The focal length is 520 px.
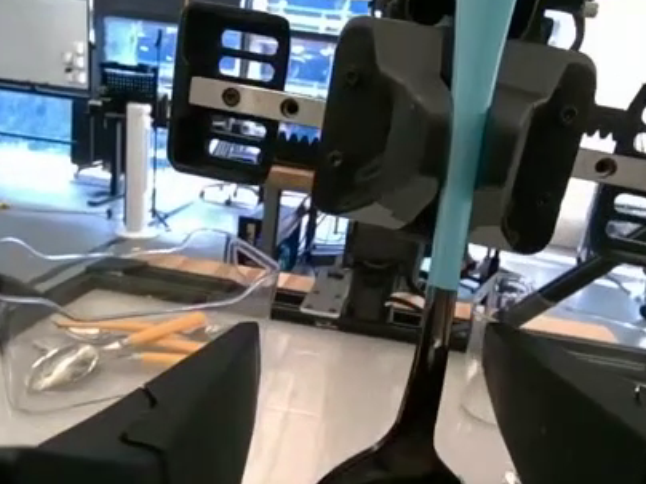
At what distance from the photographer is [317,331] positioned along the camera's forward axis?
0.628 metres

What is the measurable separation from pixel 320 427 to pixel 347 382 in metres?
0.084

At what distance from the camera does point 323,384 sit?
51.1cm

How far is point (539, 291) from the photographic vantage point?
1.988 feet

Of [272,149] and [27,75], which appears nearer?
[272,149]

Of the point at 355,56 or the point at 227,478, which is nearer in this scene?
the point at 227,478

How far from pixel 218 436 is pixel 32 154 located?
539.5cm

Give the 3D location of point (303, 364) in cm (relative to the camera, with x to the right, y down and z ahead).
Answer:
(-2.1, 13.1, 54.5)

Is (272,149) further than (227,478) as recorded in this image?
Yes

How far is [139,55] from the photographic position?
173.33 inches

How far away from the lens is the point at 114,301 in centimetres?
63.7

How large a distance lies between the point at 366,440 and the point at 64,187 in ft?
14.106

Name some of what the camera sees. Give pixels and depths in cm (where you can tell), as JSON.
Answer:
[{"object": "blue-handled spoon", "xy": [458, 203], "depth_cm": 11.7}, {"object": "black bowl", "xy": [387, 467]}]

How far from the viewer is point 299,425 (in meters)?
0.442

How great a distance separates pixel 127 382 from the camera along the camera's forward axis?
469 millimetres

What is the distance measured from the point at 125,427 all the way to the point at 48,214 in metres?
4.142

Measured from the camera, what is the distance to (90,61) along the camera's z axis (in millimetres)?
4414

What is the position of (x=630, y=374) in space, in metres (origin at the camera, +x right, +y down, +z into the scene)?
(0.362, 0.156, 0.600)
